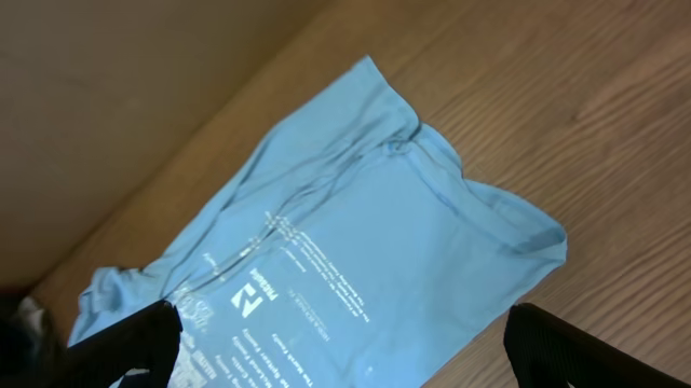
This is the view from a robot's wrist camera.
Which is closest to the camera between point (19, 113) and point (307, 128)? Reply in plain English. Point (19, 113) is nearer.
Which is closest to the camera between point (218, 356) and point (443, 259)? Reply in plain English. Point (443, 259) is nearer.
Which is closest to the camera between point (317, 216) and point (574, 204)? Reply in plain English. Point (574, 204) is nearer.
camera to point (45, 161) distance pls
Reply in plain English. 46.2 cm, roughly.
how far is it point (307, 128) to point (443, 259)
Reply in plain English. Roughly 27.5 cm in a straight line.
